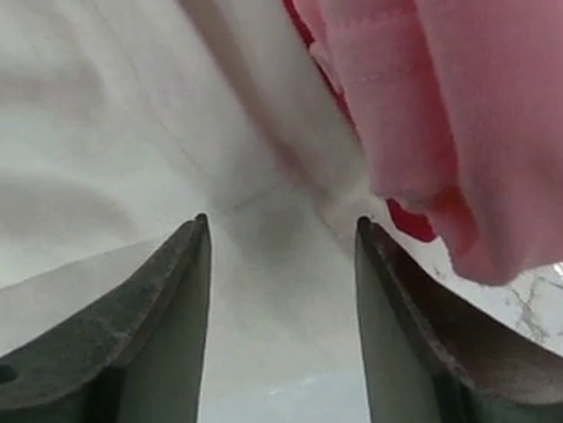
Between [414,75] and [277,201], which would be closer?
[414,75]

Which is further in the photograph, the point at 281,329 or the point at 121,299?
the point at 281,329

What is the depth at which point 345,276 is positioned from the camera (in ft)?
0.625

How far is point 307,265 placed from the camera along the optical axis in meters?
0.190

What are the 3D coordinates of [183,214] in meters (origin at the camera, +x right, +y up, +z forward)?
(-0.026, 0.000, 0.188)

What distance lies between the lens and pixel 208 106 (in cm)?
17.5

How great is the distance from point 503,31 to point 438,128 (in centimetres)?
1.4

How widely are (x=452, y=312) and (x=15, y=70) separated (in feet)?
0.420

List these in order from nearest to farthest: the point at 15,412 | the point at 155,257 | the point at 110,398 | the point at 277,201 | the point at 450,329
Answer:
the point at 15,412
the point at 110,398
the point at 450,329
the point at 155,257
the point at 277,201

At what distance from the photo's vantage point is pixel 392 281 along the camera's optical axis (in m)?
0.110

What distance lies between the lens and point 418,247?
185 mm

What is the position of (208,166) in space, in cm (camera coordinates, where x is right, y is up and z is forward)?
(-1.8, 1.2, 18.2)

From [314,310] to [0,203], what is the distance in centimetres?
8.8

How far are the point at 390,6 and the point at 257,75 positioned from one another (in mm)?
91

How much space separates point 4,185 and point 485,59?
14.7 cm

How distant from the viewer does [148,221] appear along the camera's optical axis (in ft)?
0.621

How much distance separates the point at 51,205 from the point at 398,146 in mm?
127

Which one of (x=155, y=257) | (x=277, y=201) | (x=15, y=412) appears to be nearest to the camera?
(x=15, y=412)

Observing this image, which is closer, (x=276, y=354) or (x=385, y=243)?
(x=385, y=243)

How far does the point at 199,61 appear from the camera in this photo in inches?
6.73

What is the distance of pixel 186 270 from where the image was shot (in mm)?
117

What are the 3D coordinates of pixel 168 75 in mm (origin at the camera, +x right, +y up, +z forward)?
(-28, 33, 173)

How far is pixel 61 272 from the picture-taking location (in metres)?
0.198
